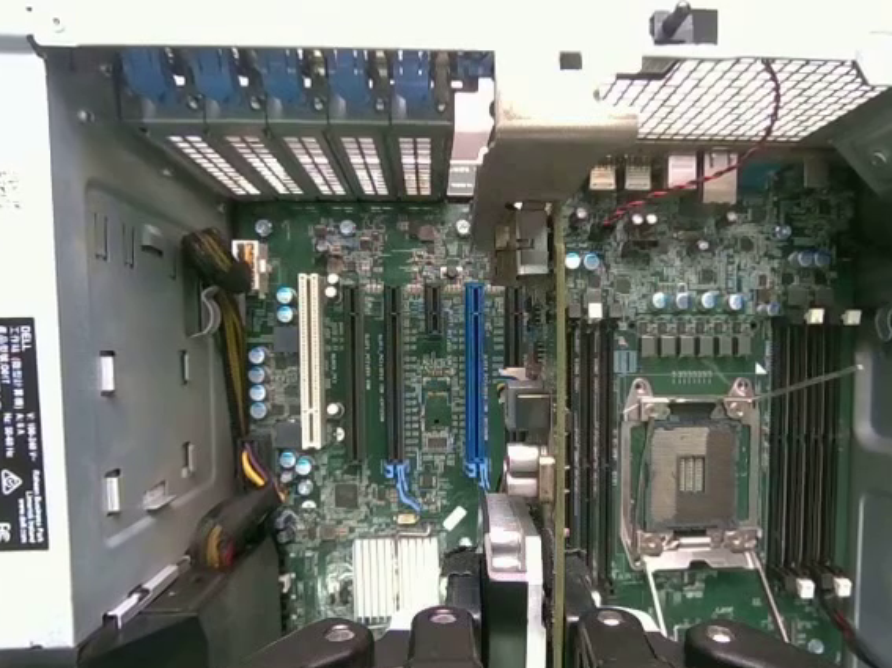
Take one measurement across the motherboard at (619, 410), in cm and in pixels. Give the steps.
Physical span ≈ 31.7 cm
Edge pixels: (249, 407), (848, 412)
Span in pixels = √((848 - 249)² + (412 - 407)²) = 599 px
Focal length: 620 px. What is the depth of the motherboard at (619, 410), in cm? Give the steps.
Depth = focal length × physical span / span in pixels = 620 × 31.7 / 599 = 32.8 cm
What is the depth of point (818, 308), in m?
0.318
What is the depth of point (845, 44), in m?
0.173
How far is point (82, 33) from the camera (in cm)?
16.2
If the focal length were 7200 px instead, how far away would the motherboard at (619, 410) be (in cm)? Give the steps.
Depth = focal length × physical span / span in pixels = 7200 × 31.7 / 599 = 381.0 cm
